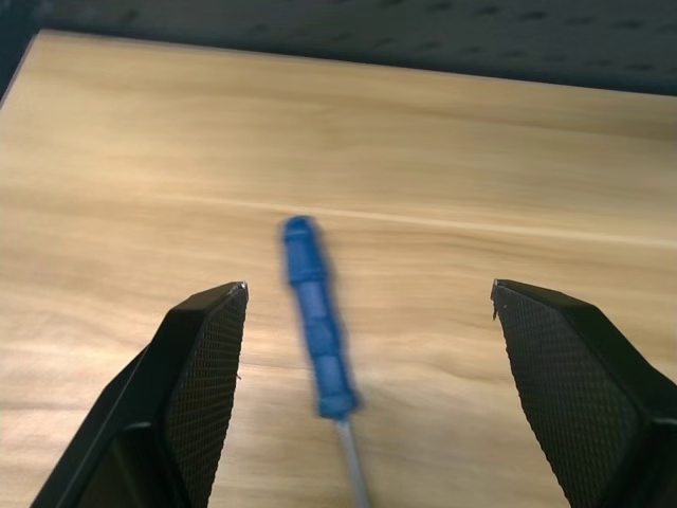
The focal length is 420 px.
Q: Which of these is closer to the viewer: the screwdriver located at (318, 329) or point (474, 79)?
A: The screwdriver located at (318, 329) is closest.
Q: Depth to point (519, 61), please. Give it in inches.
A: Close to 9.2 inches.
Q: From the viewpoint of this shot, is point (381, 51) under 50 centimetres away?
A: yep
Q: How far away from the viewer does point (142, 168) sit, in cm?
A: I'd estimate 22.0 centimetres.
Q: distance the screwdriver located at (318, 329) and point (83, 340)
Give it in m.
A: Around 0.108 metres, point to point.
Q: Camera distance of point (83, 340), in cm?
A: Depth: 18.8 centimetres.
